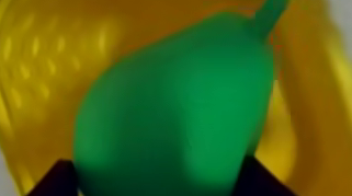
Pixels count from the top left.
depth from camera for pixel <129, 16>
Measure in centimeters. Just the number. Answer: 32.3
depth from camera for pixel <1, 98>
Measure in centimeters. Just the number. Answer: 24.9
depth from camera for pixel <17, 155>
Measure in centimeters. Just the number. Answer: 24.8
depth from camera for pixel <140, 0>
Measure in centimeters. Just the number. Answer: 31.7
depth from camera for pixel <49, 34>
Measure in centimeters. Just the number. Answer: 28.9
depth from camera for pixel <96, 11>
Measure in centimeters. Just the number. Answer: 31.3
